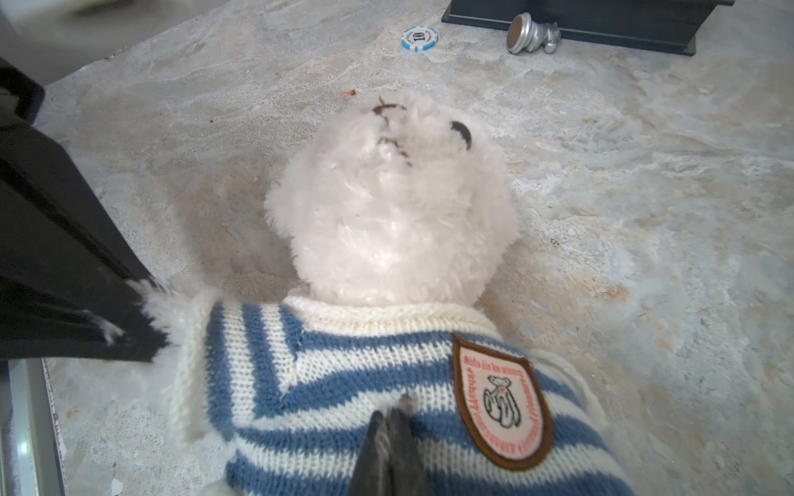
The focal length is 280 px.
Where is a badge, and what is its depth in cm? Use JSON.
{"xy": [503, 407], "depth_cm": 8.9}
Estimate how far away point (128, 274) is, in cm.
9.9
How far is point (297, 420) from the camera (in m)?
0.090
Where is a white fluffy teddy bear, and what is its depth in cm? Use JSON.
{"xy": [390, 207], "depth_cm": 10.9}
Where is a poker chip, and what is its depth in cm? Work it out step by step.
Position in the image: (420, 38)
Edges: (401, 39), (437, 39)
Size in pixels = 437 - 401 = 36 px
Physical size ≈ 4.0 cm
Depth = focal length × physical size / size in pixels = 280 × 4.0 / 36 = 31.1 cm
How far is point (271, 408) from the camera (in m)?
0.093
